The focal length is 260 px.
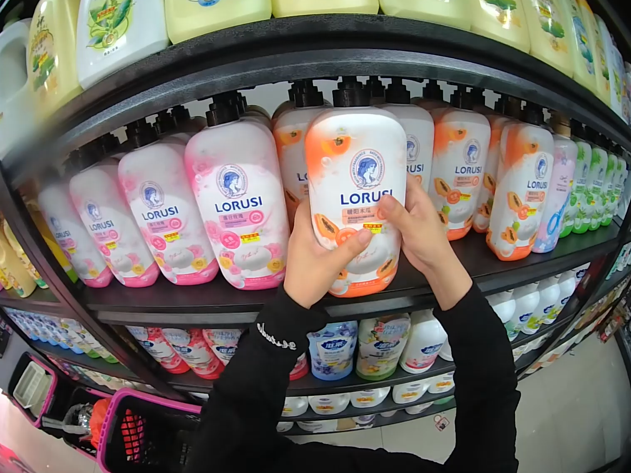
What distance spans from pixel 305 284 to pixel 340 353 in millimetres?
284

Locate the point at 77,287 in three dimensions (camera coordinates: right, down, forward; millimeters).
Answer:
(-479, 101, 345)

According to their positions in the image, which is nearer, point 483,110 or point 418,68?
point 418,68

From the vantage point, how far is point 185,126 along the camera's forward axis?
31.7cm

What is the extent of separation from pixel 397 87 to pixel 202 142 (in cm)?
24.7

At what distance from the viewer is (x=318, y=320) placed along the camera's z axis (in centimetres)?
31.2

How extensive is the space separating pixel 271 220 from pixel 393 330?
29.4cm

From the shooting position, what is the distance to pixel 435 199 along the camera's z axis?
360 millimetres

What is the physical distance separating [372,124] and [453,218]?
0.24 metres

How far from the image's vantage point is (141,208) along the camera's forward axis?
27.1 centimetres

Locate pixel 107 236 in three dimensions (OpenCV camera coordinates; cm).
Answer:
(-30.2, -0.3, 28.5)

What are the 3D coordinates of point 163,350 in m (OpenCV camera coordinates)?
(-0.353, 0.270, 0.483)

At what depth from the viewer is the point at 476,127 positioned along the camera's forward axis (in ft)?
0.98

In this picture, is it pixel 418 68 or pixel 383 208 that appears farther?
pixel 383 208

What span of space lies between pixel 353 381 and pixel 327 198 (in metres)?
0.51

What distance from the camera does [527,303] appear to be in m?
0.47

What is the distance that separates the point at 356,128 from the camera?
0.21 m

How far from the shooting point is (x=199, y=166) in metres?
0.24

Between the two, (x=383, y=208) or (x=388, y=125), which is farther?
(x=383, y=208)

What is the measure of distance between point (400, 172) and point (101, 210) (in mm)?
382

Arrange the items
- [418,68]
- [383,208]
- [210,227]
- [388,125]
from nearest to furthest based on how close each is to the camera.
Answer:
[418,68]
[388,125]
[383,208]
[210,227]

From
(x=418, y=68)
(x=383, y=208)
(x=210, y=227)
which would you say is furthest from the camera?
(x=210, y=227)

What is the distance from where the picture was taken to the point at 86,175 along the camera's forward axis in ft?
0.75
